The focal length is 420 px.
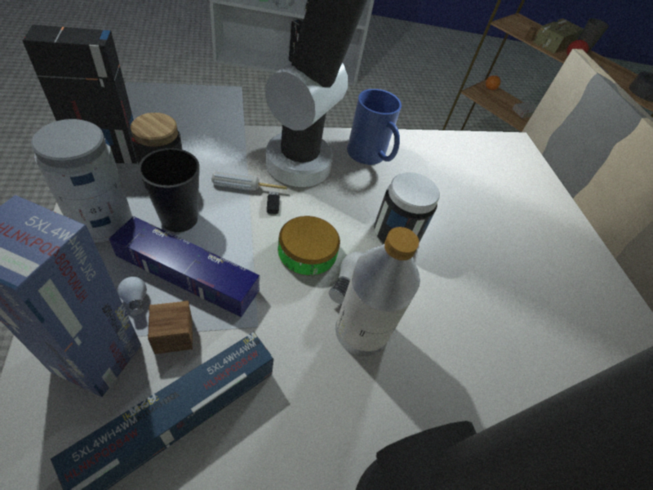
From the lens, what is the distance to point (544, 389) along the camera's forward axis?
0.517 meters

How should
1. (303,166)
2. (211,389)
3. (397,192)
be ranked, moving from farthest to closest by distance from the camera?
(303,166) → (397,192) → (211,389)

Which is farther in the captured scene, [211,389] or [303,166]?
[303,166]

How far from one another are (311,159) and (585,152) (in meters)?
0.481

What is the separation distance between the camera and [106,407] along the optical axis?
0.433 m

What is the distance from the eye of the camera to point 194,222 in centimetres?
58.9

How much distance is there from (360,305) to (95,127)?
0.363m

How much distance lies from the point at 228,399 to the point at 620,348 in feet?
1.718

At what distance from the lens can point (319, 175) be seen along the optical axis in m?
0.667

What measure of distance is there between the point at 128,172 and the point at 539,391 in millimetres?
650

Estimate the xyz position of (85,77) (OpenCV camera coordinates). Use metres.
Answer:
(-0.310, -0.215, 0.536)

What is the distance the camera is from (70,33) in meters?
0.515

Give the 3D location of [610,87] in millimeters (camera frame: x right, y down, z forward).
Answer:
(460, -254, 674)

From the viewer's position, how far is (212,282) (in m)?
0.498

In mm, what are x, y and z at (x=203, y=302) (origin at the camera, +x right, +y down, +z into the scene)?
(-154, 72, 522)

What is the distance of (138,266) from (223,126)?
320 mm

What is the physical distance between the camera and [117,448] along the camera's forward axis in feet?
1.214

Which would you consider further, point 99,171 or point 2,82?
point 2,82

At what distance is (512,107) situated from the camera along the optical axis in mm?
1901

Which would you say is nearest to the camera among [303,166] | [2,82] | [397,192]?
[397,192]

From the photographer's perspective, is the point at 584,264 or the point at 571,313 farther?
the point at 584,264

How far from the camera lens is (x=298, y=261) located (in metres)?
0.545

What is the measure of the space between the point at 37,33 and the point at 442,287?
61.0 cm
